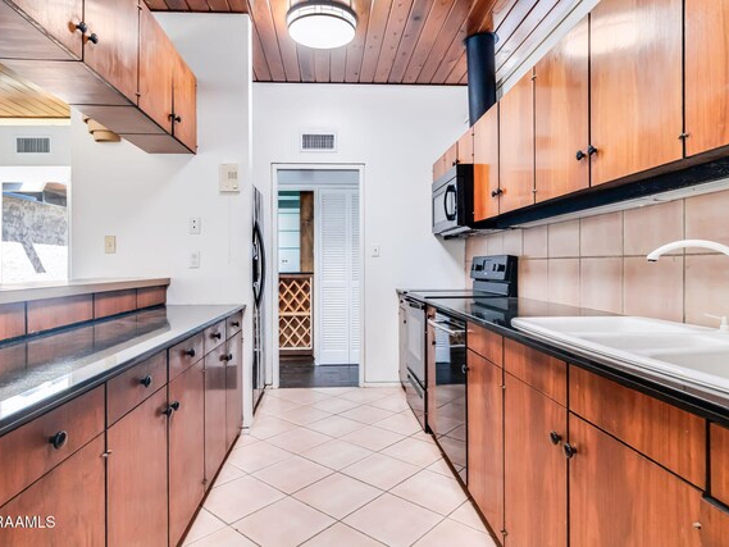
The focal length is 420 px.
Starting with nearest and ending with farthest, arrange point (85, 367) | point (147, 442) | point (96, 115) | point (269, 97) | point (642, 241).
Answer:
point (85, 367) < point (147, 442) < point (642, 241) < point (96, 115) < point (269, 97)

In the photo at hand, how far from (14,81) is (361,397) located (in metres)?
3.64

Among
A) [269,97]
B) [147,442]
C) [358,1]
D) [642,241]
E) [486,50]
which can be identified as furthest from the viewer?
[269,97]

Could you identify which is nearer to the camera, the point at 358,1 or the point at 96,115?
the point at 96,115

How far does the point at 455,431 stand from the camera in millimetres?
1981

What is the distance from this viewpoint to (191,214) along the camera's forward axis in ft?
8.45

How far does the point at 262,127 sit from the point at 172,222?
1.34 metres

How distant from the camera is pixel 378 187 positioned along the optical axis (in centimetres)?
358

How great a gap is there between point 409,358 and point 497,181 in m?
1.38

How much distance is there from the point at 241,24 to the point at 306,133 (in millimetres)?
1045

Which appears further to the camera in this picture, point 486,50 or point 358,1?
point 486,50

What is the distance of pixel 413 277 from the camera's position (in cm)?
362

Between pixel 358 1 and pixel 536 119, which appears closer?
pixel 536 119

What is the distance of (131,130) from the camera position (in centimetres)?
211

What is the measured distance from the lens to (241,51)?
259 cm

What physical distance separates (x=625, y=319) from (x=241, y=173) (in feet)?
7.12

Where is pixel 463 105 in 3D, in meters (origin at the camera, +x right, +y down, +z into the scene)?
(0.85, -1.45, 3.63)

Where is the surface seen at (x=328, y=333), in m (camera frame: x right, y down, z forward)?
(-0.39, 0.64, 4.41)

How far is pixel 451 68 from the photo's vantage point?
3.30m

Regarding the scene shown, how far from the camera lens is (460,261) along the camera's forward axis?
3.66 meters

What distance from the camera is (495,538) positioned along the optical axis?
5.15 feet

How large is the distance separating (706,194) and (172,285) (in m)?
2.60

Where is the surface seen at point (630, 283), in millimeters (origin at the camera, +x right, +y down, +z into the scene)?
(1008, 39, 1609)
